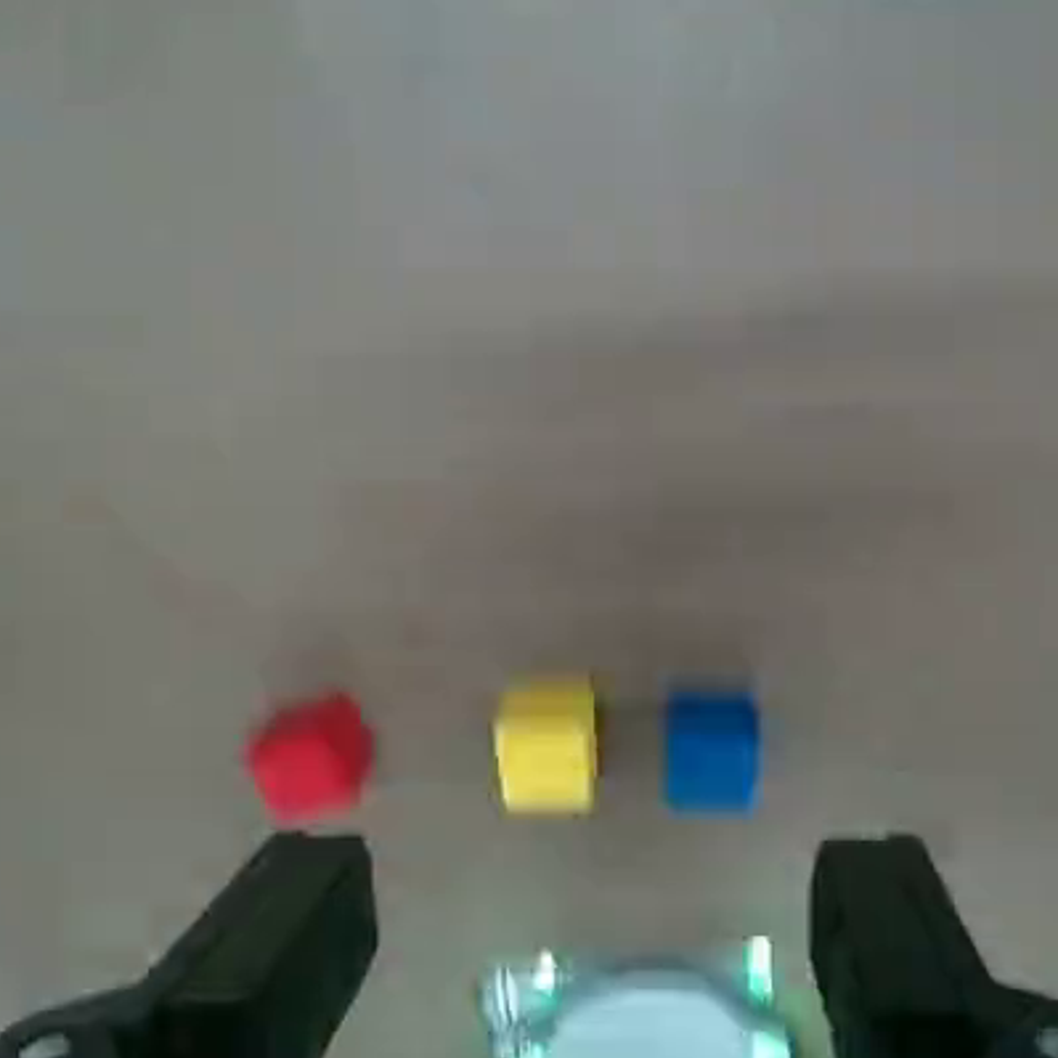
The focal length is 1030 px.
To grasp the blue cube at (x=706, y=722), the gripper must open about 4.8 cm.
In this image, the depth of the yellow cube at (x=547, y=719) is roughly 55.7 cm.
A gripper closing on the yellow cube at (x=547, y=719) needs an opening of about 5.3 cm.
